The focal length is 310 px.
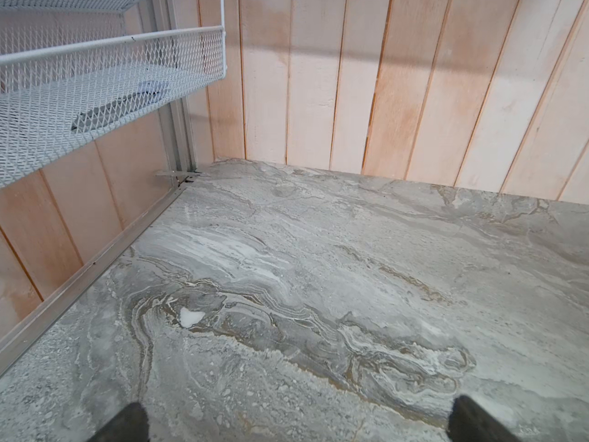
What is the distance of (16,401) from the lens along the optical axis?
0.194 meters

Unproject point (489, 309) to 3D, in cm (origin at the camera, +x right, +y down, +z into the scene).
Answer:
(17.3, 7.4, 26.6)

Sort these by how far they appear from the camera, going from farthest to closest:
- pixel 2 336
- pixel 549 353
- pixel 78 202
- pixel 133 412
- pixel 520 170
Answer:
pixel 520 170, pixel 78 202, pixel 2 336, pixel 549 353, pixel 133 412

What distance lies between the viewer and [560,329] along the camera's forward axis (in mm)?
252

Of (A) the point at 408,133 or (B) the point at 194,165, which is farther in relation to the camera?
(B) the point at 194,165

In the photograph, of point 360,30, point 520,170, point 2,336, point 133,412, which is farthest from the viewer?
point 520,170

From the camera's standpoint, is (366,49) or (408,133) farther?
(408,133)

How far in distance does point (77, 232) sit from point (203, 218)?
0.126 meters

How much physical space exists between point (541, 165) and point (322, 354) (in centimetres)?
40.6

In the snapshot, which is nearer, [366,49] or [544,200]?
[366,49]

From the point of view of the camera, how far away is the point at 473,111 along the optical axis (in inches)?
16.03

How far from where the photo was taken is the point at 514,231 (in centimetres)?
36.5

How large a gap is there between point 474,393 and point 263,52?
41.7 centimetres

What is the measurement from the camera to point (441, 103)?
41.0 centimetres

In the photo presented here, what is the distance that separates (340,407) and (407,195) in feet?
0.990

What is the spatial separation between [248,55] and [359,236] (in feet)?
0.892

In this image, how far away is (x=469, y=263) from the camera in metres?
0.315

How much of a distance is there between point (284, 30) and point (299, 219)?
22.6 cm

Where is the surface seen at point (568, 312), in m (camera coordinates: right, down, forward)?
(0.245, 0.077, 0.267)

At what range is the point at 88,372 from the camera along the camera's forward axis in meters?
0.210

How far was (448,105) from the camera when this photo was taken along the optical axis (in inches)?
16.10

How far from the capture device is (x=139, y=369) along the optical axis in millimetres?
213

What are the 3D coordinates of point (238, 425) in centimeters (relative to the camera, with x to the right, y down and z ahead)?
(-3.5, 11.9, 18.6)
